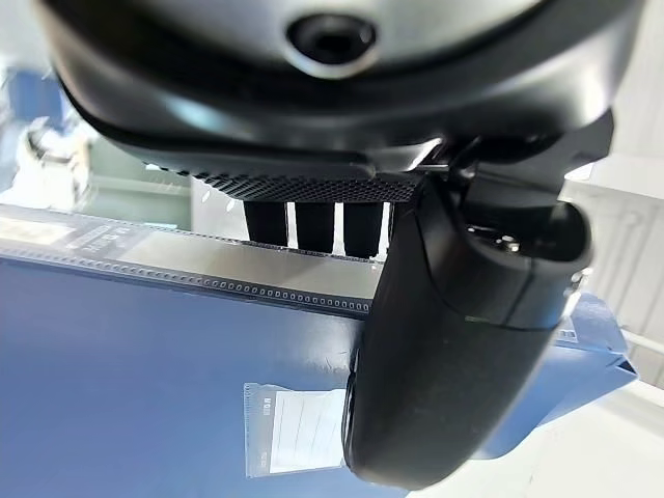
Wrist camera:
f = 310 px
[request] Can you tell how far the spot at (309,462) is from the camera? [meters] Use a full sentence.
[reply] Seen from the camera, the spot at (309,462) lies at a depth of 0.140 m.
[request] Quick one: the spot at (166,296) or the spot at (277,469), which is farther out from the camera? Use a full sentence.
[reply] Of the spot at (277,469) and the spot at (166,296), the one farther from the camera is the spot at (277,469).
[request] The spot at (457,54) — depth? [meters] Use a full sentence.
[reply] The spot at (457,54) appears at a camera distance of 0.044 m.
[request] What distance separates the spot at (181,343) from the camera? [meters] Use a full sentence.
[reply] The camera is separated from the spot at (181,343) by 0.102 m.
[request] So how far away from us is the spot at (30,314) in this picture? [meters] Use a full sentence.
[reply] The distance between the lens and the spot at (30,314) is 0.097 m.
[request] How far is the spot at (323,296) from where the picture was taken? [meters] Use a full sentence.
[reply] Along the camera's viewing axis, the spot at (323,296) is 0.096 m out.
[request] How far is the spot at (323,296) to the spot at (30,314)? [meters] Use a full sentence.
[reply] The real-world distance between the spot at (323,296) and the spot at (30,314) is approximately 0.090 m.
